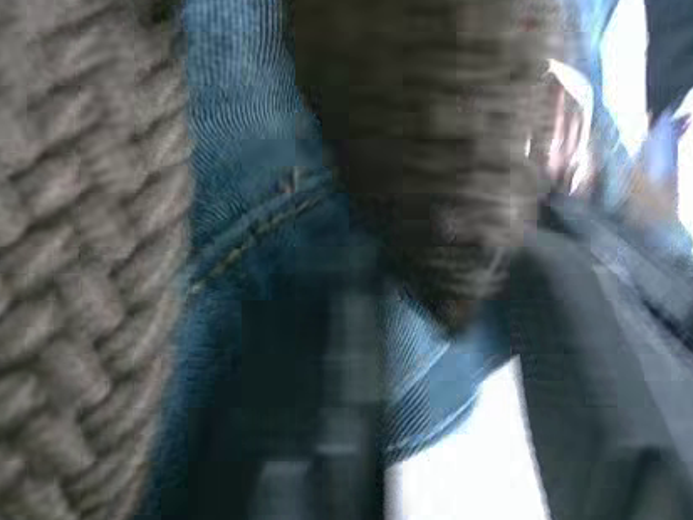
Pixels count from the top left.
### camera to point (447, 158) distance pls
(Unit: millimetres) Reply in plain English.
From the lens, point (447, 158) is about 68mm away.

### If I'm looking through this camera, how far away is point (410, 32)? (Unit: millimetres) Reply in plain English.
Relative to the camera, point (410, 32) sits at a depth of 66mm.

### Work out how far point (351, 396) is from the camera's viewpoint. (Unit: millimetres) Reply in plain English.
In camera coordinates, point (351, 396) has a depth of 63mm.

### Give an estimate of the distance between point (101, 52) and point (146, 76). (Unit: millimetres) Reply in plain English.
Going straight from point (101, 52) to point (146, 76) covers 4mm.

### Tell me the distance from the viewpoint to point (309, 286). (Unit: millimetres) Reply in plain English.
From the viewpoint of this photo, point (309, 286) is 78mm away.

